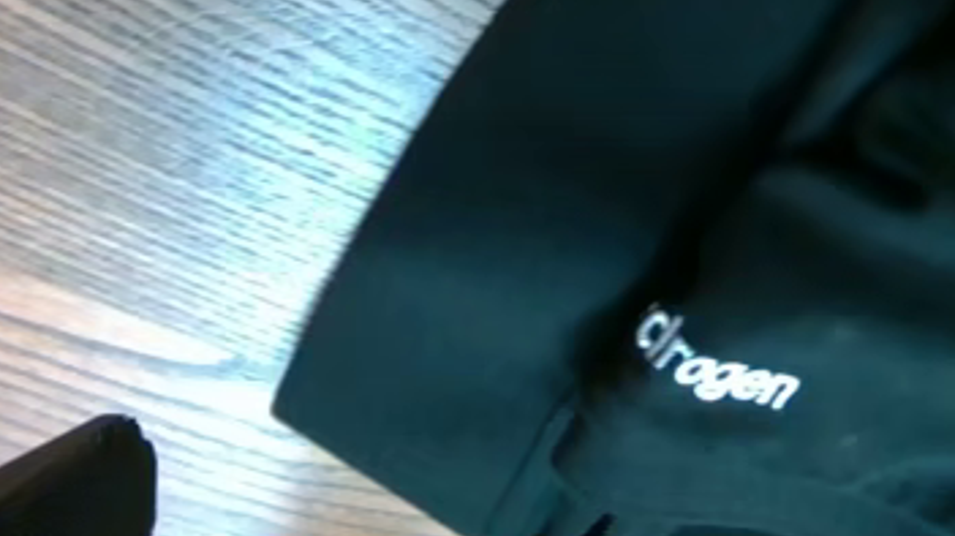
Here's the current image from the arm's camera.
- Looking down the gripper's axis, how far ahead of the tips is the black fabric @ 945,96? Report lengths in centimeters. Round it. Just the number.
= 6
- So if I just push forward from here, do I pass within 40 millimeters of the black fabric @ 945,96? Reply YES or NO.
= NO.
